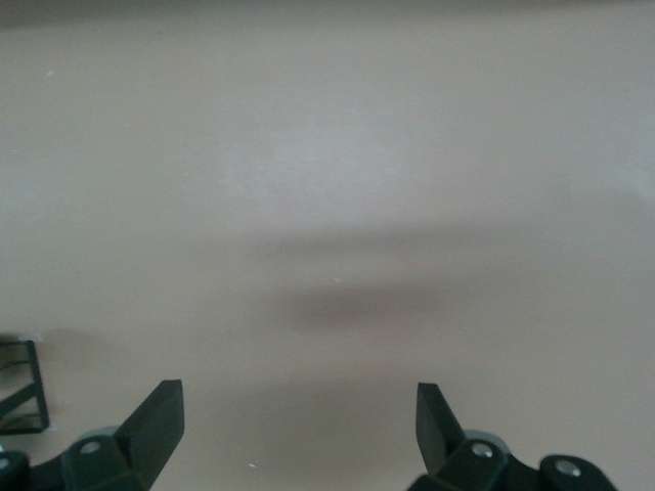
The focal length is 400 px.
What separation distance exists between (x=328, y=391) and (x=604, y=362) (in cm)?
38.5

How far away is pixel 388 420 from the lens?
55.8cm

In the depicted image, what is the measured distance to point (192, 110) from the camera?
0.503 m

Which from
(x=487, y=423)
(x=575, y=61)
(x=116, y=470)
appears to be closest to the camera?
(x=116, y=470)

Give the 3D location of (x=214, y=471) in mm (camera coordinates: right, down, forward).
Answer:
(-168, 326, 570)

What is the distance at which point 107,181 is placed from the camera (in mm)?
516

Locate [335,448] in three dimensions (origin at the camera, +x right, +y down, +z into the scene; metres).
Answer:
(0.007, 0.289, 0.564)

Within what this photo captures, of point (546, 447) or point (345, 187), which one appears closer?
point (345, 187)

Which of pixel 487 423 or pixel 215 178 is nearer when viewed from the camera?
pixel 215 178

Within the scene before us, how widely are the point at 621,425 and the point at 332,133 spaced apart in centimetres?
57.3

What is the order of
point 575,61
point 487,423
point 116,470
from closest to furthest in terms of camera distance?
point 116,470, point 575,61, point 487,423

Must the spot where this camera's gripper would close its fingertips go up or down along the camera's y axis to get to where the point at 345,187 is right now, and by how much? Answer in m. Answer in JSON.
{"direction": "up", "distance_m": 0.137}

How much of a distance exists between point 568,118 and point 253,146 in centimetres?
40.5

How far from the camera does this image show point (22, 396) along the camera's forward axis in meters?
0.519

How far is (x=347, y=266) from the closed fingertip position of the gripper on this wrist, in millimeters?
368

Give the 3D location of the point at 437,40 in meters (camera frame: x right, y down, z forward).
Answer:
(0.134, -0.258, 0.490)

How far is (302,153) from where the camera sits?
509 millimetres

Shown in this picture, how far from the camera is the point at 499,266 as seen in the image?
1.728 ft

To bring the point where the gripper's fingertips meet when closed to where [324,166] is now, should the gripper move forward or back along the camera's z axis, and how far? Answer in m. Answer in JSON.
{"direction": "forward", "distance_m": 0.348}

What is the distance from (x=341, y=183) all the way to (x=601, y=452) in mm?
532

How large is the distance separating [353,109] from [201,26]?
217mm

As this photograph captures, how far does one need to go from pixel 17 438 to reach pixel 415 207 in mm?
648

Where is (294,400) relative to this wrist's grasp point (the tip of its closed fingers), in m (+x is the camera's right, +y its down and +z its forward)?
(-0.039, 0.156, 0.391)

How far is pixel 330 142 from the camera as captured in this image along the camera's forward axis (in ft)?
1.665

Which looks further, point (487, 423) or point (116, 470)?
point (487, 423)

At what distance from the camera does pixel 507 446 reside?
56.1cm

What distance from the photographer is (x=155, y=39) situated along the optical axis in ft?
1.616
